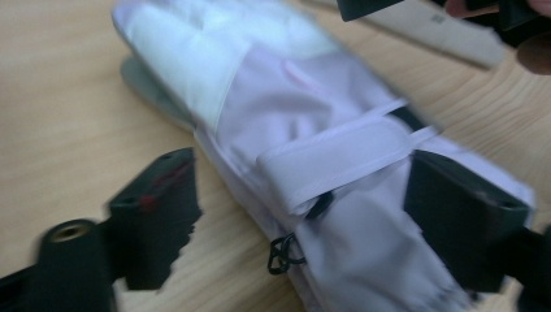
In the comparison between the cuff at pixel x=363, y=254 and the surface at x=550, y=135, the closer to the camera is the cuff at pixel x=363, y=254.
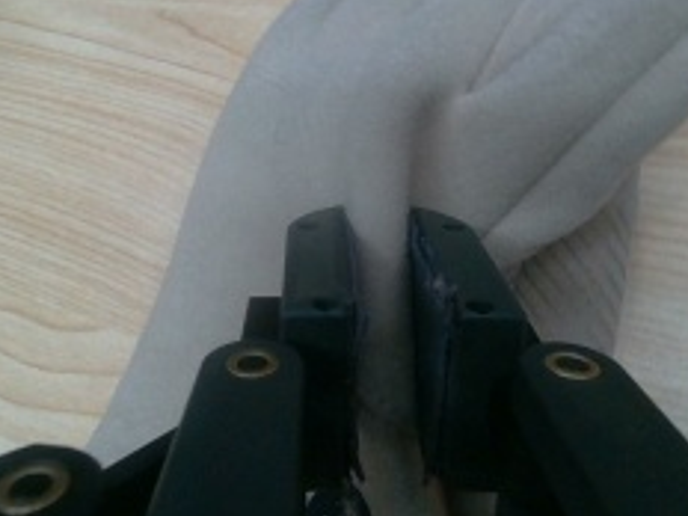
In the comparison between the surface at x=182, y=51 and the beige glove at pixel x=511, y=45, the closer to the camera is the beige glove at pixel x=511, y=45.
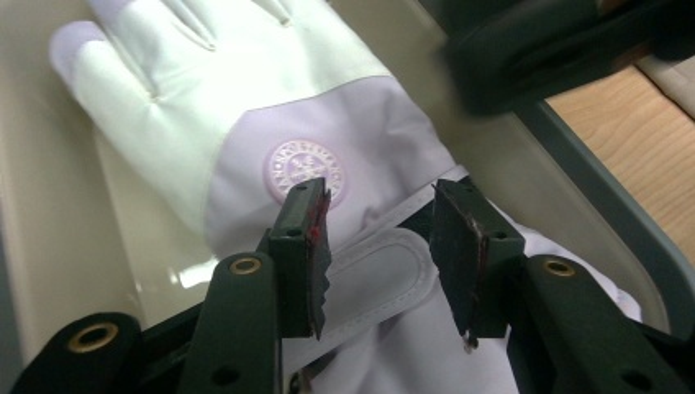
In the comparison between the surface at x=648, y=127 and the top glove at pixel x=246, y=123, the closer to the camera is the top glove at pixel x=246, y=123.
